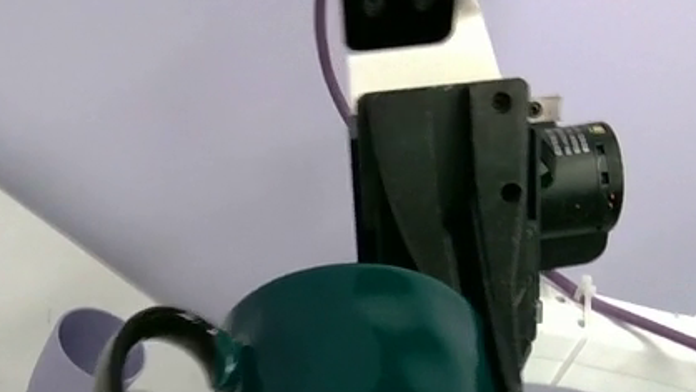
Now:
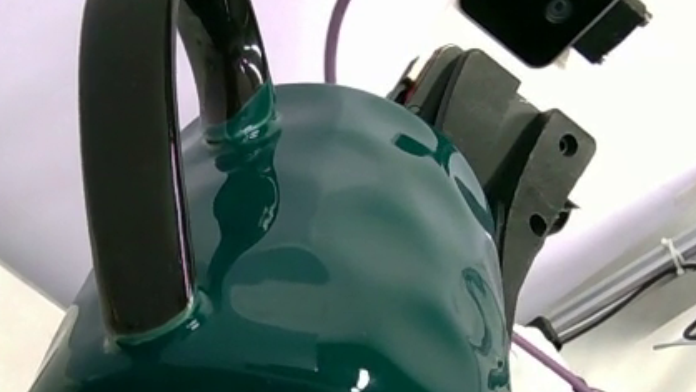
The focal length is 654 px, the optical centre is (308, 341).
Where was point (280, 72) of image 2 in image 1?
hidden
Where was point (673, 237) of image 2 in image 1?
out of view
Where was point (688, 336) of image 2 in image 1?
out of view
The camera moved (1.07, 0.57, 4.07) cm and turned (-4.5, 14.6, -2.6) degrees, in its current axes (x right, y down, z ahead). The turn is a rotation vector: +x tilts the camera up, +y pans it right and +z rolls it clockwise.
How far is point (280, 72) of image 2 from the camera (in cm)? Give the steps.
Same point in image 1: hidden, so can't triangulate
Estimated depth: about 61.6 cm
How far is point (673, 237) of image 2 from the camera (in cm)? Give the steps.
Same point in image 1: out of view, so can't triangulate
Estimated depth: about 73.6 cm
